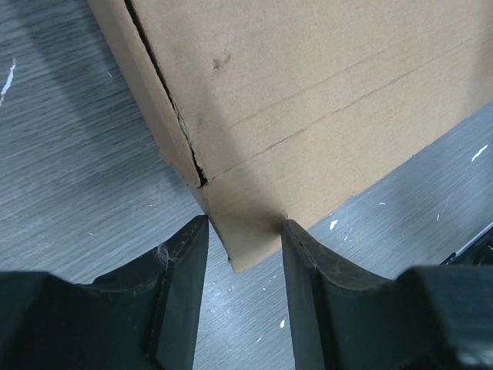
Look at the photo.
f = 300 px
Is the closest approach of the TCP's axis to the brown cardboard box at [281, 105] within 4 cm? Nope
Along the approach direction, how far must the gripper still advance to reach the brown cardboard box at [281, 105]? 2.4 cm ahead.
